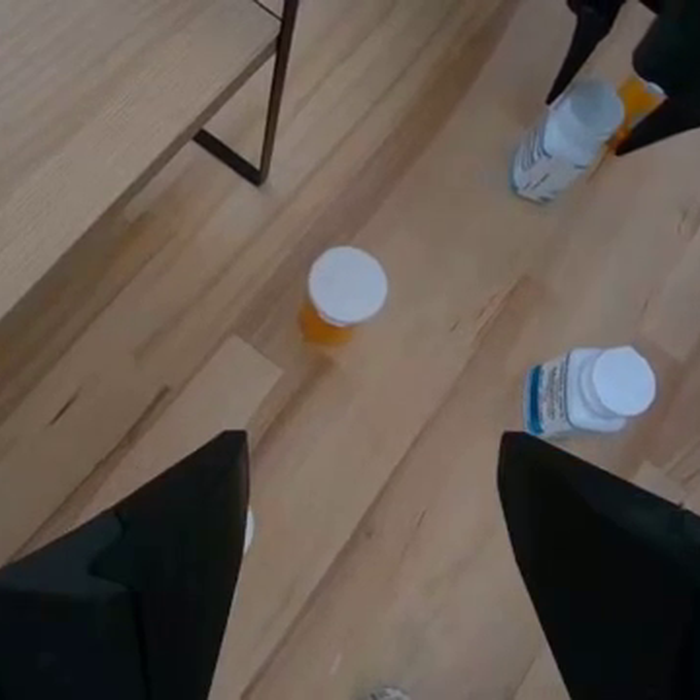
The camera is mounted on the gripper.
If the robot pushed the white cap at pixel (349, 284) sideways toward the white bottle at pixel (590, 389), would it push to the right or left, as seen by the camera? Format: JSON
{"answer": "right"}
Which direction, right or left, is a sideways-moving arm going if it passes over the white cap at pixel (349, 284) before the white bottle at pixel (590, 389)? Format: JSON
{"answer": "right"}
